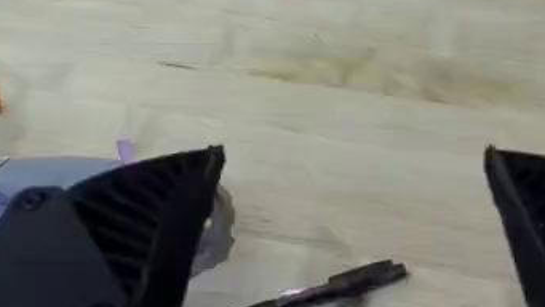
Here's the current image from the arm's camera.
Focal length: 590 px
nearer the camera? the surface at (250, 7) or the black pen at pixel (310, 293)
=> The black pen at pixel (310, 293)
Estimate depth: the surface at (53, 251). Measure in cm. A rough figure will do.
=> 13 cm
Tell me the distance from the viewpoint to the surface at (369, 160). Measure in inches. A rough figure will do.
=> 18 in
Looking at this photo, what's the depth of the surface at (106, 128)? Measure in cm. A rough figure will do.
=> 51 cm
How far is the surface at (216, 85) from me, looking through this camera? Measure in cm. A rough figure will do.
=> 51 cm
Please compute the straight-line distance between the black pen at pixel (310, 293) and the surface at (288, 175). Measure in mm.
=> 95 mm
